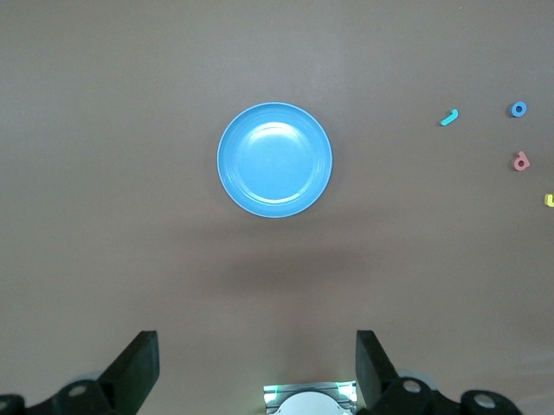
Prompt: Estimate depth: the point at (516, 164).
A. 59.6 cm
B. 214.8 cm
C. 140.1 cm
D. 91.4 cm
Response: A. 59.6 cm

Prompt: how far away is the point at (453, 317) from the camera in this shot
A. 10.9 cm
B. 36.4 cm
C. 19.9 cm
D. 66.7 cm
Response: D. 66.7 cm

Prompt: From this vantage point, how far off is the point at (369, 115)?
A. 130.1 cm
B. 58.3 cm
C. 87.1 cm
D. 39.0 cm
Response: B. 58.3 cm

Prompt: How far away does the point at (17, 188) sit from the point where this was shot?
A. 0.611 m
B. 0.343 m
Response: A. 0.611 m

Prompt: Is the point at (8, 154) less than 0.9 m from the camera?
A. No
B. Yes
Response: B. Yes

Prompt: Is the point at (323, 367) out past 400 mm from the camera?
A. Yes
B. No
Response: A. Yes

